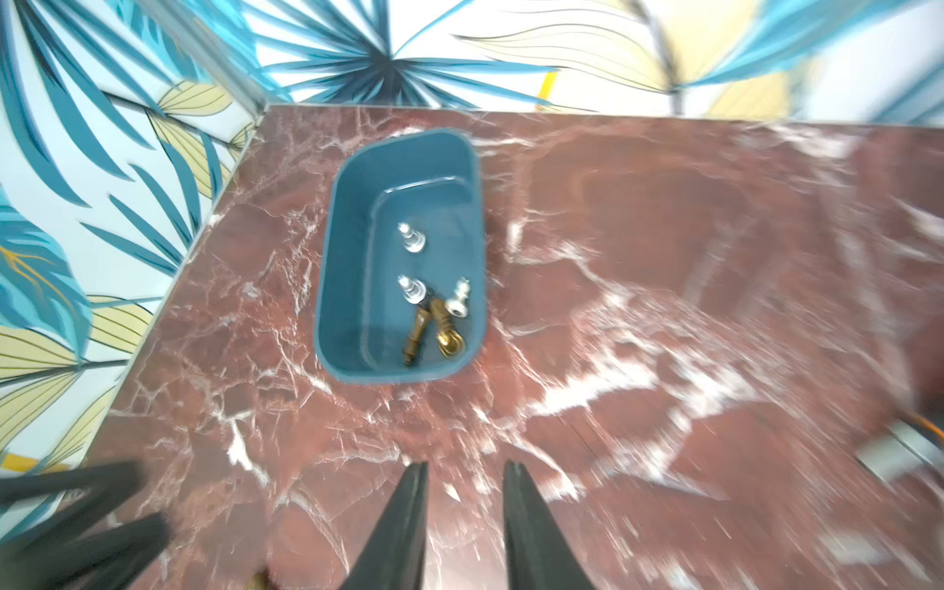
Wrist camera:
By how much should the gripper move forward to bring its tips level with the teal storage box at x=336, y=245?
Counting only the direction the gripper points, the teal storage box at x=336, y=245 is ahead of the jaw tips by 10.8 inches.
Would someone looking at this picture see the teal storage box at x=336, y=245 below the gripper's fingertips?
No.
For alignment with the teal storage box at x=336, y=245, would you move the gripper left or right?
The lateral correction needed for the teal storage box at x=336, y=245 is to the left.
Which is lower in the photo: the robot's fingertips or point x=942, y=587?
Point x=942, y=587 is lower in the photo.
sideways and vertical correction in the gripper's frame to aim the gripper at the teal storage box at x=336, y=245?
Aligning the claw with the teal storage box at x=336, y=245 in the gripper's frame takes 5.4 inches left and 1.2 inches down.
